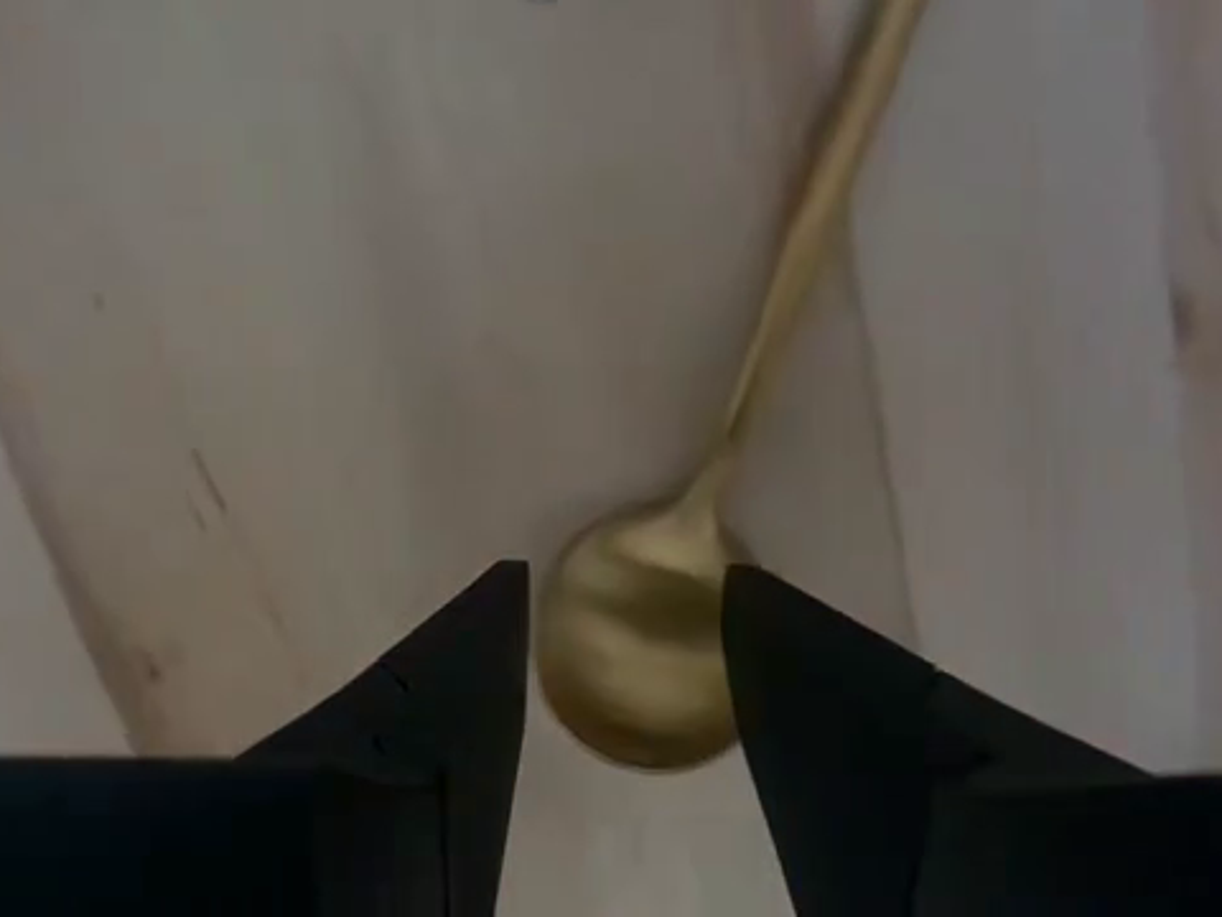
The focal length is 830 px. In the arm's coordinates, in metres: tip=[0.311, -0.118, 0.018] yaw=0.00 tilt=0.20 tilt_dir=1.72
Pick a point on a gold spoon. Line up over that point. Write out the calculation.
Gold spoon: pixel (640, 648)
Spot straight below the gripper: (632, 569)
Offset right in the image ~ 0.001 m
Offset up in the image ~ -0.012 m
Image right, in the arm's axes = (cos(yaw), sin(yaw)) = (cos(0.00), sin(0.00)) = (1.000, 0.000)
Image up, in the arm's axes = (-sin(yaw), cos(yaw)) = (0.000, 1.000)
Move = offset right * image right + offset up * image up = 0.001 * (1.000, 0.000) + (-0.012) * (0.000, 1.000) = (0.001, -0.012) m
Goal = tip + move = (0.311, -0.118) + (0.001, -0.012) = (0.312, -0.130) m
Length of the move = sqrt(0.001**2 + (-0.012)**2) = 0.012 m
Lined up before moving (within 0.02 m)? 0.012 < 0.02, so yes
